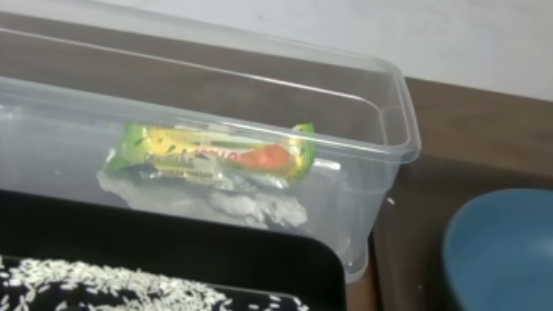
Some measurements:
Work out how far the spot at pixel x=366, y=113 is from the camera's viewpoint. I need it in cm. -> 38.5 centimetres
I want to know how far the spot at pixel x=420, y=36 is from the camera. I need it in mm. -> 597 millimetres
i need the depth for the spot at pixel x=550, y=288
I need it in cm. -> 34.0 centimetres
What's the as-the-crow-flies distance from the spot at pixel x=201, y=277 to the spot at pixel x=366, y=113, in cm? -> 17.1 centimetres
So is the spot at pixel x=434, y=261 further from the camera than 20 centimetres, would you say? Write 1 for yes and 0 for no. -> 1
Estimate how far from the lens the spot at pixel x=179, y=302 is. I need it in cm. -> 29.3 centimetres
